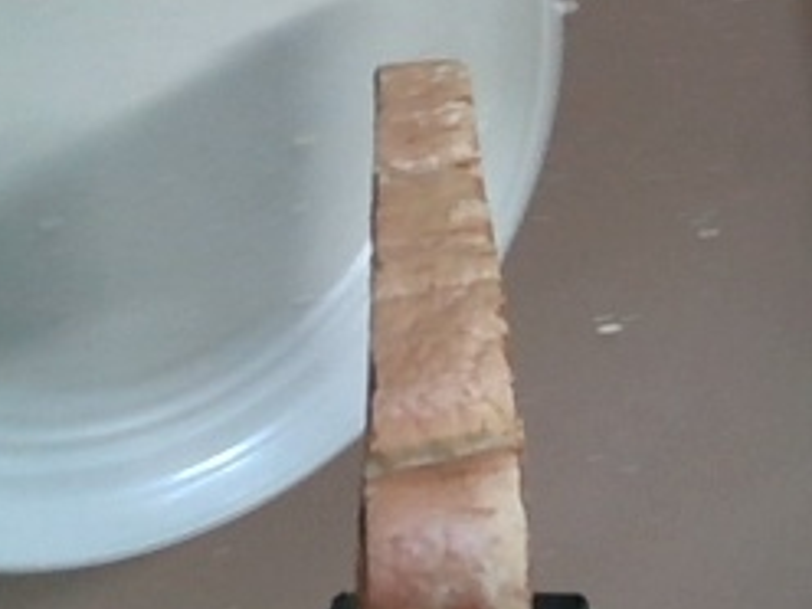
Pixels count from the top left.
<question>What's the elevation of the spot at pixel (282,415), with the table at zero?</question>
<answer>It's 0.6in up.</answer>
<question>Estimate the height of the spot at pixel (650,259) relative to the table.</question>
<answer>Its height is 0.0in.</answer>
